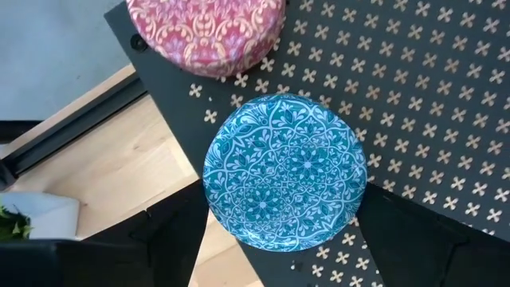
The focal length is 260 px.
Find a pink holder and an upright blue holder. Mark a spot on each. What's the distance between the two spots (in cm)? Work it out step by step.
Pink holder: at (205, 32), depth ≈ 9.8 cm
Upright blue holder: at (285, 173), depth ≈ 9.7 cm
Gap across the image ≈ 6.1 cm
Depth gap = 9.8 - 9.7 = 0.1 cm
Distance = √(gap across the image² + depth gap²) = √(6.1² + 0.1²) = 6.1 cm
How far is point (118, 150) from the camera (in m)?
0.29
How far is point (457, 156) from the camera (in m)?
0.13
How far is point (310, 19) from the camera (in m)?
0.13
